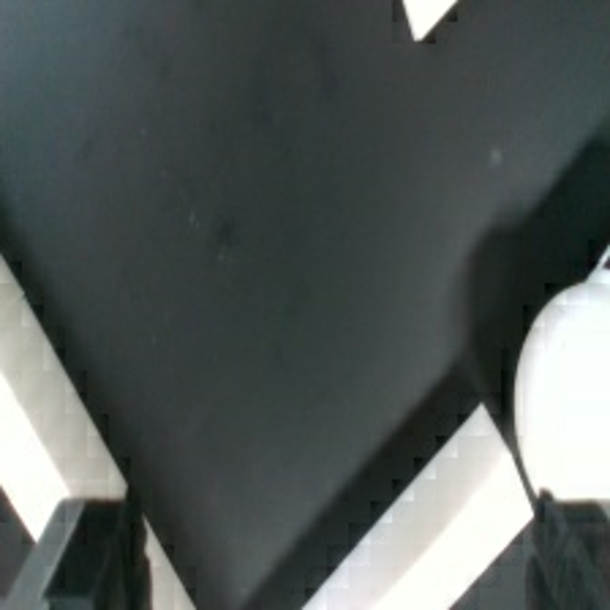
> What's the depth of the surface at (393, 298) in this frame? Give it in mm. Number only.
199
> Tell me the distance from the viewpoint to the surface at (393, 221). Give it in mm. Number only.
193
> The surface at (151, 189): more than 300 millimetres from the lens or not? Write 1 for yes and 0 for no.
0
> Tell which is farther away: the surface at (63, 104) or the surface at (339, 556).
surface at (339, 556)
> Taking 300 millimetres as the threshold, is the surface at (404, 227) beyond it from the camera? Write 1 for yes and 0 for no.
0
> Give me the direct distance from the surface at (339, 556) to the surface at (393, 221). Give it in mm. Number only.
100
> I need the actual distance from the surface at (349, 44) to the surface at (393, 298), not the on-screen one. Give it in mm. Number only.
66
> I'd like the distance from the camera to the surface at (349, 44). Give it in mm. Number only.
180
